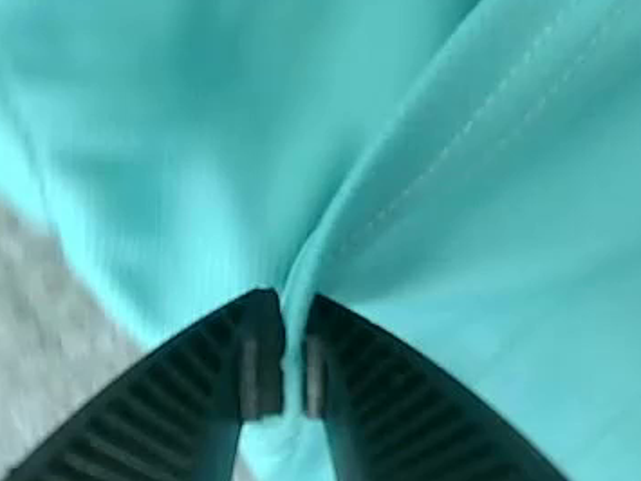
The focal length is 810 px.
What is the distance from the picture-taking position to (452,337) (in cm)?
15.2

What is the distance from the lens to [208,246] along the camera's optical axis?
142 mm

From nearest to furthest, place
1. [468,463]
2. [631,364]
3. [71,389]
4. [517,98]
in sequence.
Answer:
[468,463], [517,98], [631,364], [71,389]

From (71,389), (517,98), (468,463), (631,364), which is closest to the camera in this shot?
(468,463)

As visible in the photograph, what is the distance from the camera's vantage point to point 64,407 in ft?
0.59

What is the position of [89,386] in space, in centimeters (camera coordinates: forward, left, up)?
(17.7, 4.9, -3.1)

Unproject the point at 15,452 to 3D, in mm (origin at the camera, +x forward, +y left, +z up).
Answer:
(185, 67, -46)

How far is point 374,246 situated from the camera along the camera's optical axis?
0.469ft

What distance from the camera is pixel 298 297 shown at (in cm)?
14.2

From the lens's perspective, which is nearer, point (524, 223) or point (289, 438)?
point (524, 223)

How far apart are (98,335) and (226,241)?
0.152ft

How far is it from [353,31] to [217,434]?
67 mm

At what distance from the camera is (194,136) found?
0.14m

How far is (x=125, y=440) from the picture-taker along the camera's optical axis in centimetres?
9.8

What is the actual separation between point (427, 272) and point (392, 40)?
0.134 feet

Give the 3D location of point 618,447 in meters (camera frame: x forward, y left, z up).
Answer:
(0.162, -0.058, -0.040)

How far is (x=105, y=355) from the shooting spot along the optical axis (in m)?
0.17

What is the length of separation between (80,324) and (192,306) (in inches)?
1.44

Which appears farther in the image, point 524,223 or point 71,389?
point 71,389

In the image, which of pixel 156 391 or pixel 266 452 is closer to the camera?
pixel 156 391

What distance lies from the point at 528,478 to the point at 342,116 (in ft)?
0.22

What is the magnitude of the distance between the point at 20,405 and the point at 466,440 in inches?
4.58

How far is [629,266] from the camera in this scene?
0.14 m
